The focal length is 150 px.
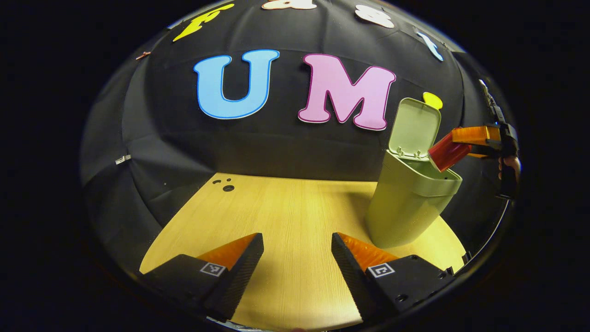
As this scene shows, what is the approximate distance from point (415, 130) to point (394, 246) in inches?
16.26

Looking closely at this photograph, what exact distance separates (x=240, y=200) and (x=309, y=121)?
41.6 centimetres

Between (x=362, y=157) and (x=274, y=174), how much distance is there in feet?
1.286

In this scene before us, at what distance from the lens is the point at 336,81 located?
15.48 inches

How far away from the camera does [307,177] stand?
2.145 feet

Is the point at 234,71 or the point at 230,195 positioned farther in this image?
the point at 230,195

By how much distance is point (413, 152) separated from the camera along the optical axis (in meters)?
0.358

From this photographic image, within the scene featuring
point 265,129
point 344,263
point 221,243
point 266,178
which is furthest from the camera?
point 266,178

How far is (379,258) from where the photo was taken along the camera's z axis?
82 millimetres

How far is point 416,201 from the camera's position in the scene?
22.8 cm

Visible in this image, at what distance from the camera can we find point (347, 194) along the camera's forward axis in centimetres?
60.5

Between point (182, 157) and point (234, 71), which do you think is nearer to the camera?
point (234, 71)

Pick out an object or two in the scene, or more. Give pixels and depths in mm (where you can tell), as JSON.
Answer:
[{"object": "can", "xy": [448, 153]}, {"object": "table", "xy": [295, 207], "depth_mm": 516}]

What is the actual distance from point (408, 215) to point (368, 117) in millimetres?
400

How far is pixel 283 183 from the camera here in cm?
66.3

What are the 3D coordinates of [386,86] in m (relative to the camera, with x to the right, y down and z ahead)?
(0.335, -0.347, 0.387)

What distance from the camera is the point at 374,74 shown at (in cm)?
36.7

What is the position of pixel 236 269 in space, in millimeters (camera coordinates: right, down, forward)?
(-43, 80, 75)
